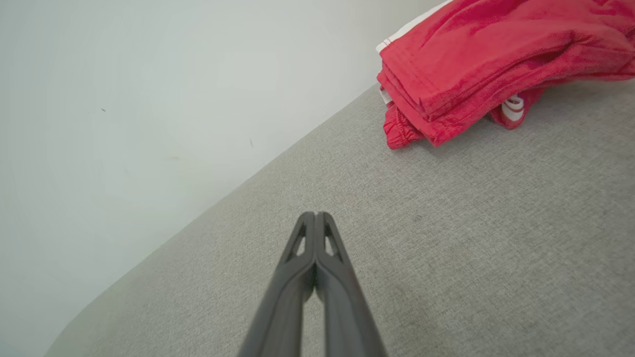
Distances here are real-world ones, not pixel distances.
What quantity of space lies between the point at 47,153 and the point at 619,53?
0.885 metres

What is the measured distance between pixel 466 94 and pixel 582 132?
7.6 cm

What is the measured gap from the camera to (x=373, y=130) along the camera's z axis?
0.309 m

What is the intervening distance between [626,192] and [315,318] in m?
0.190

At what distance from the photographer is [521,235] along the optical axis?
5.94 inches

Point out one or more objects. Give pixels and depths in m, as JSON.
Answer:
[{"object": "garment", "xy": [499, 53], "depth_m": 0.172}]

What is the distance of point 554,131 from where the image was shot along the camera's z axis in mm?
181

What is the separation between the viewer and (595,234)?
13.2 centimetres

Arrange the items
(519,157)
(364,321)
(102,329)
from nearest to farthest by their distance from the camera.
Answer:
1. (364,321)
2. (519,157)
3. (102,329)

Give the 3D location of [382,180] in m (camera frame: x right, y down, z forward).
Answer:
(0.056, 0.002, 0.240)

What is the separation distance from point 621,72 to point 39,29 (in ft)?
2.611

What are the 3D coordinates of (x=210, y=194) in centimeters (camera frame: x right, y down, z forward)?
(-26.7, 4.2, 69.4)

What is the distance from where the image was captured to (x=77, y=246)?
712mm

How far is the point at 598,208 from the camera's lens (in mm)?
138

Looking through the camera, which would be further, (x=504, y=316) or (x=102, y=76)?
(x=102, y=76)

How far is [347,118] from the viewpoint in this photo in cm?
38.2

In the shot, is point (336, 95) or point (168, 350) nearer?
point (168, 350)

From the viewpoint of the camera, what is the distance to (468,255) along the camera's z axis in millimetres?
159
